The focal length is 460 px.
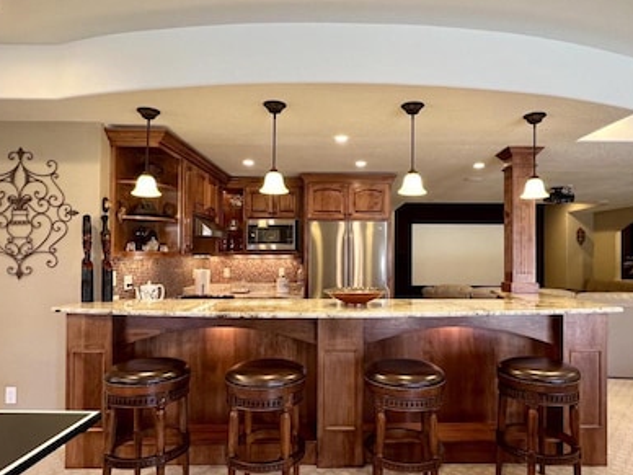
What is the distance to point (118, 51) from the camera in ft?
8.59

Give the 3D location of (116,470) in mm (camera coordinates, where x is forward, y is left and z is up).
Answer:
(2908, 1240, -1461)

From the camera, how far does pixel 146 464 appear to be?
7.81ft

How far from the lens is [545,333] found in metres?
2.88

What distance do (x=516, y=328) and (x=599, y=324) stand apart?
54 centimetres

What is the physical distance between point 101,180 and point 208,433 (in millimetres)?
1890

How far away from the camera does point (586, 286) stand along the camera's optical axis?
8520 mm

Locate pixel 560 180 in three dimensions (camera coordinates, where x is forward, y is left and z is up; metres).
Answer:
(5.47, -2.99, 0.69)

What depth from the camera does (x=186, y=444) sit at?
259cm

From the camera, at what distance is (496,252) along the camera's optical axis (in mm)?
9022

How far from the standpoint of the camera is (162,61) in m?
2.54

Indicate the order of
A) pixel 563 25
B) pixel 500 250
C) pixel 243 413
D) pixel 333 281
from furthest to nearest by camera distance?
pixel 500 250
pixel 333 281
pixel 243 413
pixel 563 25

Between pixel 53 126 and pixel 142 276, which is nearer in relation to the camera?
pixel 53 126

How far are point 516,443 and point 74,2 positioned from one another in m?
3.46

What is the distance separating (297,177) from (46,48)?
321cm

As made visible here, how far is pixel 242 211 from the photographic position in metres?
5.88

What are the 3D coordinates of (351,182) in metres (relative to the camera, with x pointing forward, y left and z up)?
(5.50, -0.43, 0.66)

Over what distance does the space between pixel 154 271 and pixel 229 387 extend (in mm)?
2108

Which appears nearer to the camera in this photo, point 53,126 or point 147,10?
point 147,10

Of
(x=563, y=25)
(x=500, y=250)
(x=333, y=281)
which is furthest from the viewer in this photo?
(x=500, y=250)

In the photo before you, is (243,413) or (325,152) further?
(325,152)

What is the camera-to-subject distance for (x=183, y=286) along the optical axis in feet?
17.0

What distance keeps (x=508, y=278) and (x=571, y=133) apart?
1321mm
